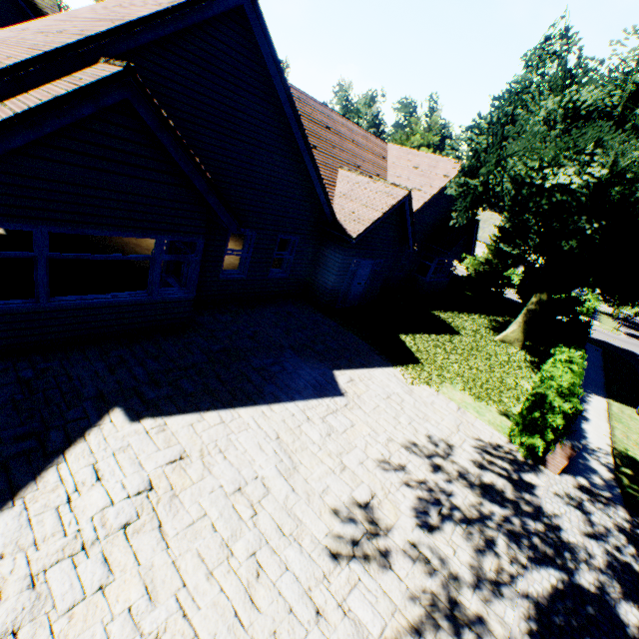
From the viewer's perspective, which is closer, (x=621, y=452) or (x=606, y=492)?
(x=606, y=492)

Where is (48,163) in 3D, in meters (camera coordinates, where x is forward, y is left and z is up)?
(5.23, 4.44, 2.56)

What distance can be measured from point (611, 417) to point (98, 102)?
18.0 meters

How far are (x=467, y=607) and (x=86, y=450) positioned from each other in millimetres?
6194

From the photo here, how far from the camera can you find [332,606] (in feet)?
13.7

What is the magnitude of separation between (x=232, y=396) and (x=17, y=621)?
4188 mm

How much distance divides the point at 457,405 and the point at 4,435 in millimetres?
10241

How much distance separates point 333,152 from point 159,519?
14.9 meters

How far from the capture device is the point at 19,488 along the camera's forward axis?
424 centimetres

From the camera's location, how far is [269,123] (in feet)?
29.0

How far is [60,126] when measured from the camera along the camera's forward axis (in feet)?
15.6

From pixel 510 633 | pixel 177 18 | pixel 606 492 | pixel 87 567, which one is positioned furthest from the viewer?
pixel 606 492

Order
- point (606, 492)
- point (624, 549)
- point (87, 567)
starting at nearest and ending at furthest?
point (87, 567) → point (624, 549) → point (606, 492)

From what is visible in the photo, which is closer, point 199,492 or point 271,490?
point 199,492

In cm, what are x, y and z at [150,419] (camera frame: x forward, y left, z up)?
(584, 309, -183)

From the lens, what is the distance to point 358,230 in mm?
11523

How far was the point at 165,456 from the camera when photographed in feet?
17.3

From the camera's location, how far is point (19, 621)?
3223mm

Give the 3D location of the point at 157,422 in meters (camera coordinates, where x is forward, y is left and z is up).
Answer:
(5.82, 2.96, -1.88)

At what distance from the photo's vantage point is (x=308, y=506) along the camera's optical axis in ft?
17.4

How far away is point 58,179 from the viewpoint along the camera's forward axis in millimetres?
5426

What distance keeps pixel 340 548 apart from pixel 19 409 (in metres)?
5.61

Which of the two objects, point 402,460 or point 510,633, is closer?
point 510,633
